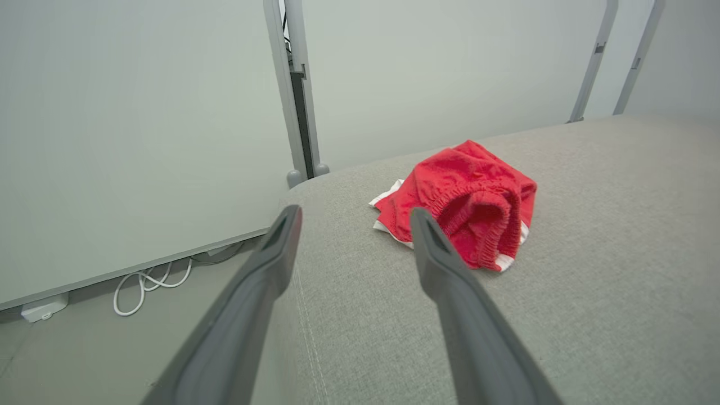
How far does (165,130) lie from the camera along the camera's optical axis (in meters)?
0.58

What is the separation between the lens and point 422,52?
2.326 feet

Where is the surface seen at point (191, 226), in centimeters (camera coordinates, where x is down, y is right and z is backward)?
(6.8, -43.5, -71.3)

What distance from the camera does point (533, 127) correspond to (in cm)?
102.7

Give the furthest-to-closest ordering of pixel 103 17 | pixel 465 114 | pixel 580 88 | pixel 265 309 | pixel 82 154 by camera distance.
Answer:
pixel 580 88
pixel 465 114
pixel 82 154
pixel 103 17
pixel 265 309

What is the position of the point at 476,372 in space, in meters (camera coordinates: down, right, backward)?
(0.035, 0.024, -0.055)

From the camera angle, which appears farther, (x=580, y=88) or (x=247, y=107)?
(x=580, y=88)

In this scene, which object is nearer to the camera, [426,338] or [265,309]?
[265,309]

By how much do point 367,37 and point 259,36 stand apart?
0.800 ft

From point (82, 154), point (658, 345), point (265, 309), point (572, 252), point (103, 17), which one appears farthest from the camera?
point (82, 154)

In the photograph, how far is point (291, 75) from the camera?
632mm

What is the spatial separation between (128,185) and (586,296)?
0.82 metres

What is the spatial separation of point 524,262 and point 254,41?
623 millimetres

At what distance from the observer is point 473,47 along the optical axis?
29.64 inches

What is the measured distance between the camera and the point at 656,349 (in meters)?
0.20

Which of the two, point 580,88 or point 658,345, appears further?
point 580,88

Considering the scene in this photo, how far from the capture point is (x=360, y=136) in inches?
30.49

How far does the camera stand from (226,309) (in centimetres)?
6.5

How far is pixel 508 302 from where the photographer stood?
0.777 ft

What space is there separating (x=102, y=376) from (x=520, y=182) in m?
0.84

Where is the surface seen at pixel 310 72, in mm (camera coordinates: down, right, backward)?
(-299, -111, -639)

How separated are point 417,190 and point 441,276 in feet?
0.77

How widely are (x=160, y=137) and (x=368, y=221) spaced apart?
1.719 ft
